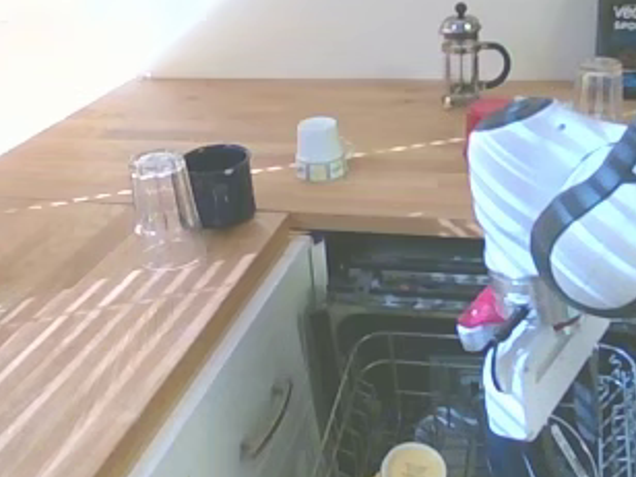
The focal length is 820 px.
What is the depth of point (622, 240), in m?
0.53
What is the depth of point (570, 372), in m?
0.72
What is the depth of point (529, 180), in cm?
63.7
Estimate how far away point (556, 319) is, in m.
0.68
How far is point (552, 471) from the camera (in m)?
0.72
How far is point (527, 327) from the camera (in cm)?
68.5
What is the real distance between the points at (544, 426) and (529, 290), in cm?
12.4
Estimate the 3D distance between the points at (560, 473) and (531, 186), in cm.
27.3
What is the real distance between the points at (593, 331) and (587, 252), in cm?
25.1
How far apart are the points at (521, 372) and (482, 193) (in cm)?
14.6
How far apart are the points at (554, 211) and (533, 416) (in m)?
0.20
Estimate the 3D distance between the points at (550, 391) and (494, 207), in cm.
16.8
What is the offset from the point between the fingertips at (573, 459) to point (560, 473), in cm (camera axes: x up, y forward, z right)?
0.3, -4.8, -2.5
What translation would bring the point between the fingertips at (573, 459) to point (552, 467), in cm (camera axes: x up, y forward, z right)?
1.0, -5.3, -3.3
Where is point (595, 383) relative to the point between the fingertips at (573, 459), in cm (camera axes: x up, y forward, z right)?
7.0, 0.9, 2.4
